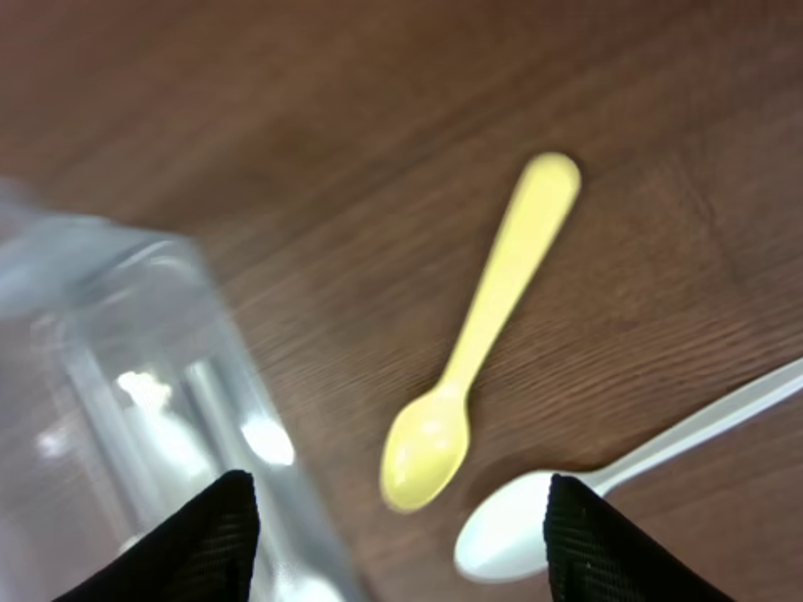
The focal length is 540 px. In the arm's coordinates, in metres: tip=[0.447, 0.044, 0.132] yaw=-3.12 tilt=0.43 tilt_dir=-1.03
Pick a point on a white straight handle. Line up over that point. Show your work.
White straight handle: at (790, 378)
Going straight down, the gripper lands at: (474, 364)
Error right in the picture ≈ 0.119 m
Error up in the picture ≈ 0.000 m
Picture right, in the arm's axes = (cos(yaw), sin(yaw)) = (cos(-3.12), sin(-3.12)) = (-1.000, -0.022)
Picture up, in the arm's axes = (-sin(yaw), cos(yaw)) = (0.022, -1.000)
Move = error right × picture right + error up × picture up = 0.119 × (-1.000, -0.022) + 0.000 × (0.022, -1.000) = (-0.119, -0.003) m
New position = tip + move = (0.447, 0.044) + (-0.119, -0.003) = (0.328, 0.041) m
Distance to move = √((-0.119)² + (-0.003)²) = 0.119 m
Lined up before the move (within 0.02 m)? 0.119 ≥ 0.02, so no
